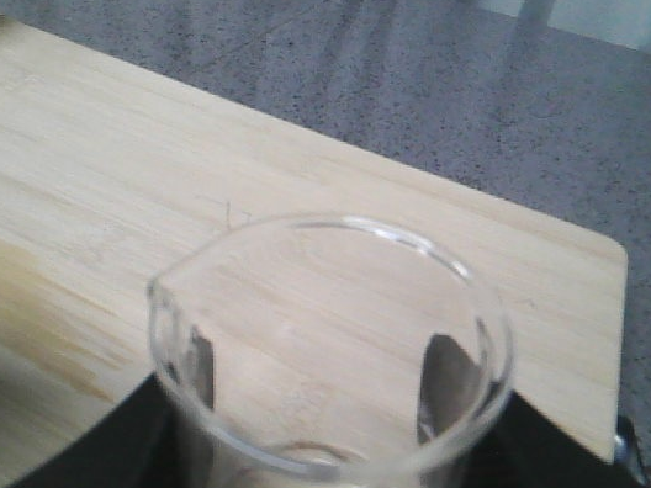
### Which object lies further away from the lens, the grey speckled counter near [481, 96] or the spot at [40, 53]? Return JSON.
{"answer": "grey speckled counter near [481, 96]"}

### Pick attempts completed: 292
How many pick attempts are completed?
292 pick attempts

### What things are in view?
A clear beaker-like container with a spout, dark gripper fingers, a light wooden board and a grey speckled surface are in view.

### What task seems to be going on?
The gripper seems to be picking up or holding a clear container over a wooden board.

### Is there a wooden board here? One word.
Yes

